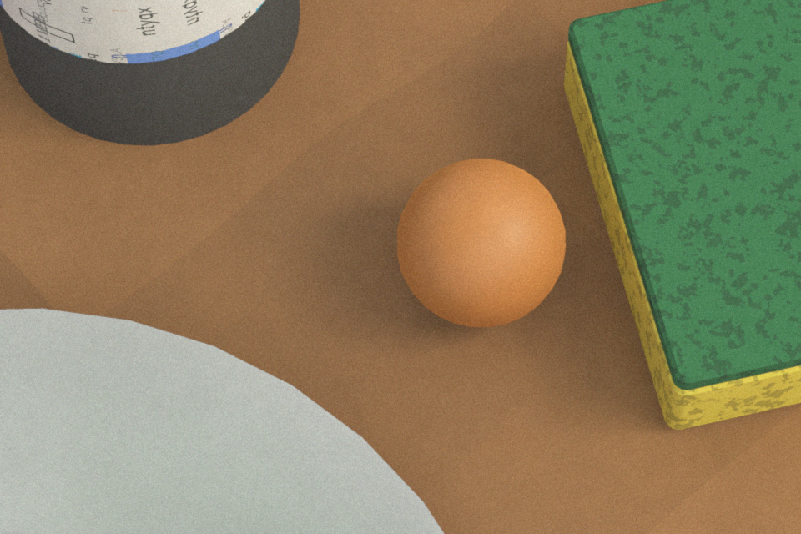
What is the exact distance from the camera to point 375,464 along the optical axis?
24.21 inches

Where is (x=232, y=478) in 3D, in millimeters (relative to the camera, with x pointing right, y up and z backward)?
(-39, -49, -618)

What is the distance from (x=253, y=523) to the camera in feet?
2.015

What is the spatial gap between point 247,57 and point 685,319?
126 mm

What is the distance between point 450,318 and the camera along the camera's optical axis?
2.065 feet

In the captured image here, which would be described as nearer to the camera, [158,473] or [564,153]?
[158,473]

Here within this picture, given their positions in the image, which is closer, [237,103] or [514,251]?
[514,251]

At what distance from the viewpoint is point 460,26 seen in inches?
26.96

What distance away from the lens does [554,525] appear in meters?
0.624

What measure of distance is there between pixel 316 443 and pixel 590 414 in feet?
0.220

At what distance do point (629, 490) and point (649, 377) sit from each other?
0.096 feet

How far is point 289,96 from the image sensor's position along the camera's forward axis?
0.676 meters

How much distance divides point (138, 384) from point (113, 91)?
0.239ft

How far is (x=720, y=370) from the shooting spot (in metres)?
0.609

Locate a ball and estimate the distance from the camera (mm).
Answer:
(481,243), 615 mm

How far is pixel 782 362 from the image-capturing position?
2.003ft

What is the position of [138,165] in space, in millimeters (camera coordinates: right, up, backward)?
(-65, 25, -668)
